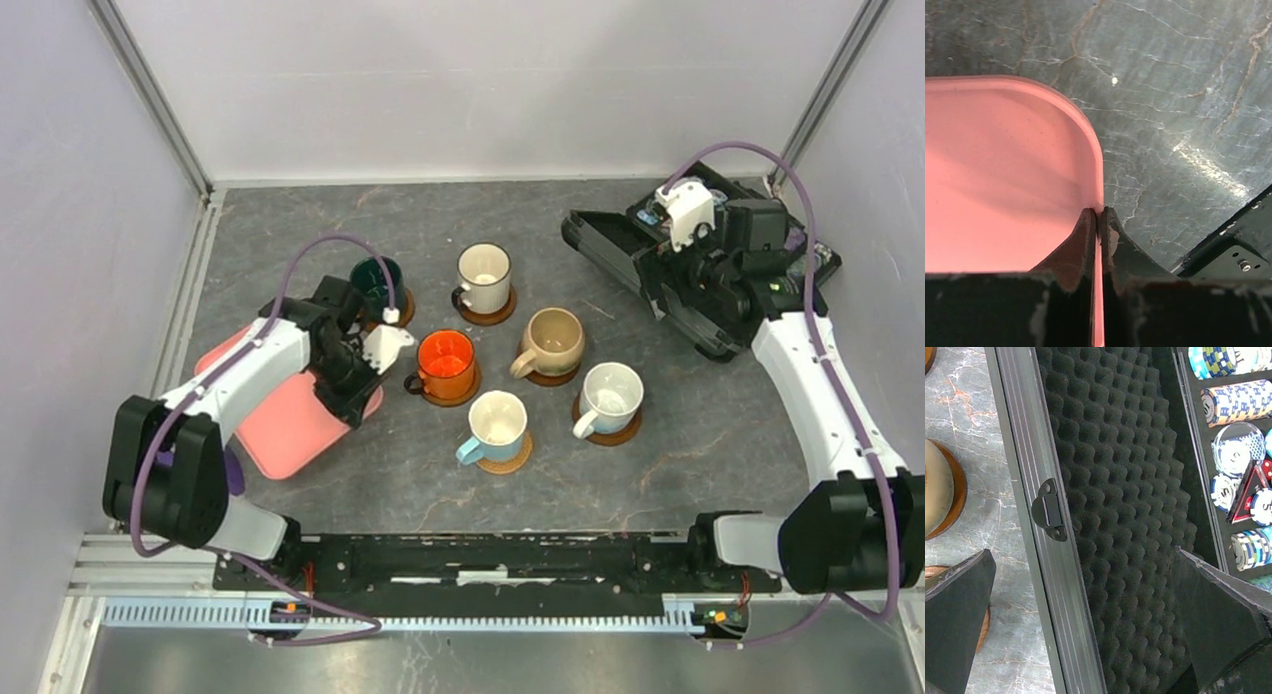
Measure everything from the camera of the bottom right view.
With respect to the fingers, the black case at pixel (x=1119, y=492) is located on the right.
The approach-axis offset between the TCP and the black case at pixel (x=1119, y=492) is 8.9 cm.
